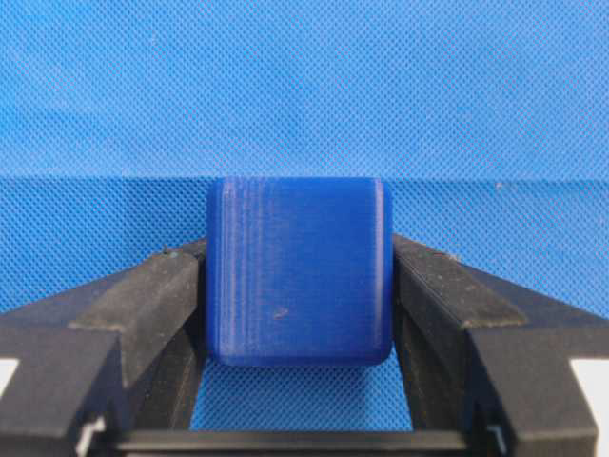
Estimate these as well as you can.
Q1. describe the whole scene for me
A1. A dark blue, roughly square block with rounded corners is between two black gripper fingers. Behind it is a light blue textured, fabric-like surface with a straight horizontal seam or fold across it. A dark bar runs along the bottom edge of the view.

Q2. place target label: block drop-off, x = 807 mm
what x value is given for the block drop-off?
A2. 807 mm

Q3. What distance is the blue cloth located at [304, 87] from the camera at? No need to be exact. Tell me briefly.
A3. Approximately 0.17 m.

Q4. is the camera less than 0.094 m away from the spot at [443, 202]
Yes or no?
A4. No.

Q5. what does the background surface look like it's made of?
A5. It looks like a woven or non-woven fabric with a fine dotted texture.

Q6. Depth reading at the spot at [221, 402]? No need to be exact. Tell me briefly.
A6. 0.17 m, roughly.

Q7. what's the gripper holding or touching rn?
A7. A dark blue block sits between the two gripper fingers and looks to be touching them.

